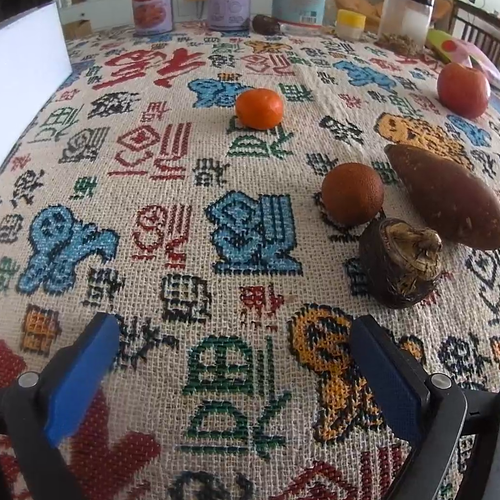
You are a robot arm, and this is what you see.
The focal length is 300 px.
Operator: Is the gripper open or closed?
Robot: It is open.
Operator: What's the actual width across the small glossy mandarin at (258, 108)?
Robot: 0.033 meters
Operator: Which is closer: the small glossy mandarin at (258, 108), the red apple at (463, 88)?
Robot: the small glossy mandarin
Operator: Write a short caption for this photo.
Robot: A gripper reaches over fruit and other produce on a patterned tablecloth.
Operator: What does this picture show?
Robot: A gripper is over a table covered with a colorful patterned cloth, with several round fruits, a long brown sweet potato-like item and a dark dried-looking item on it, and jars and containers at the back.
